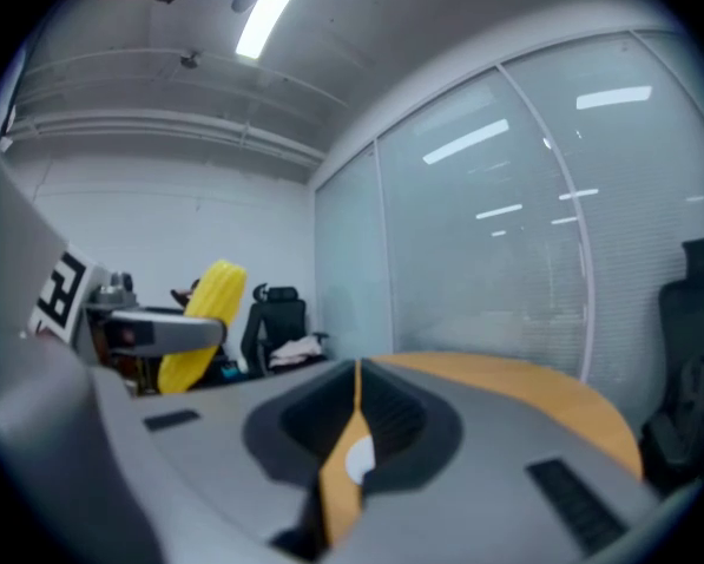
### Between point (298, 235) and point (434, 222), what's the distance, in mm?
Around 1721 mm, point to point.

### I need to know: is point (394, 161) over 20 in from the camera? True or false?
true

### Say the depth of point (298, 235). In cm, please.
It's roughly 219.4 cm from the lens.

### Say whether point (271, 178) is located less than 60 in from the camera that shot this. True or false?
false

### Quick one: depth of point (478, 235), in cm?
Somewhere near 77.2 cm.

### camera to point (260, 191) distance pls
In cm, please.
Point (260, 191) sits about 196.1 cm away.

